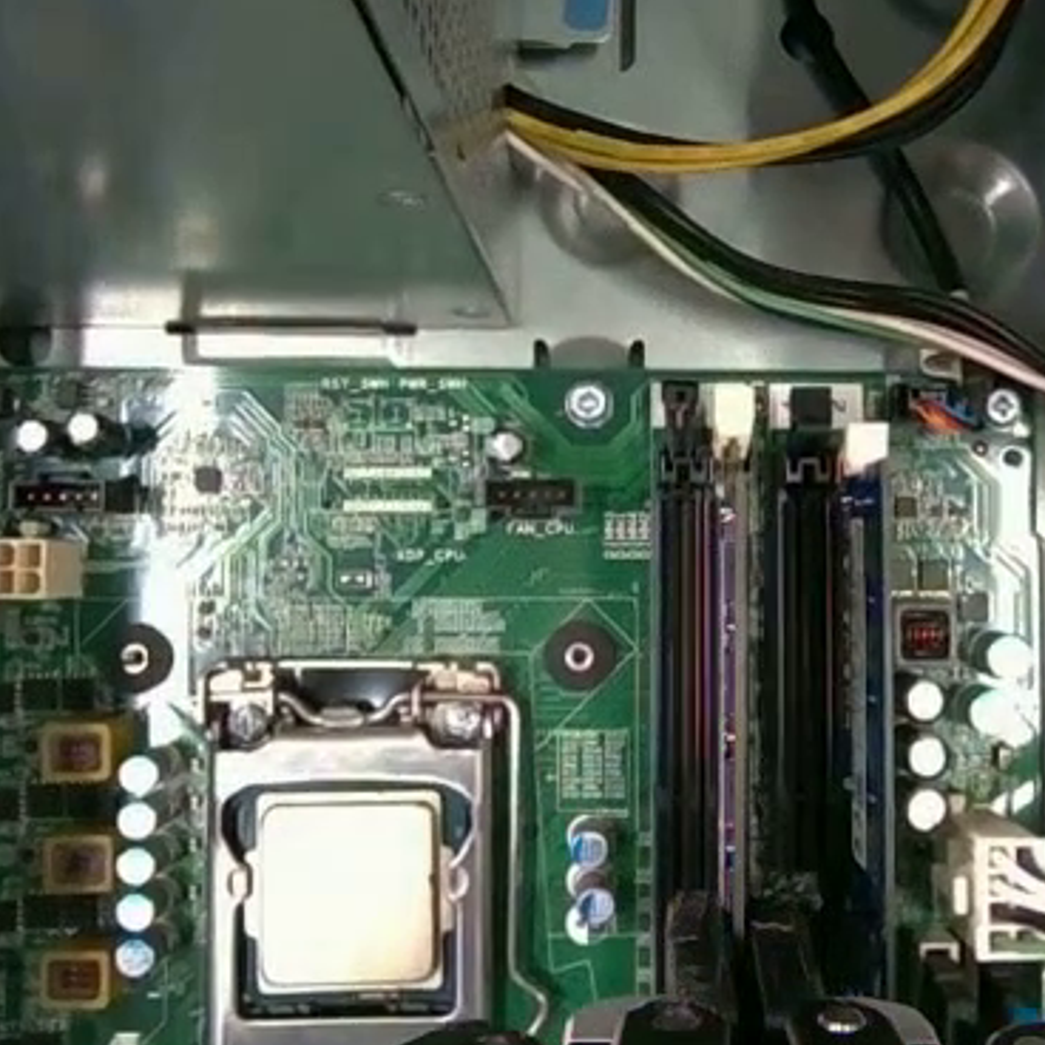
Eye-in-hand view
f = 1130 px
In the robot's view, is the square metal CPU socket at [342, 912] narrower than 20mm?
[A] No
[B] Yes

[A]

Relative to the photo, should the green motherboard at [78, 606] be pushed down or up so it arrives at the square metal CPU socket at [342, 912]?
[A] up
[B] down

[B]

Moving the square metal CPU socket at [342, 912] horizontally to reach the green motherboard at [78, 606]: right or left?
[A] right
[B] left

[B]

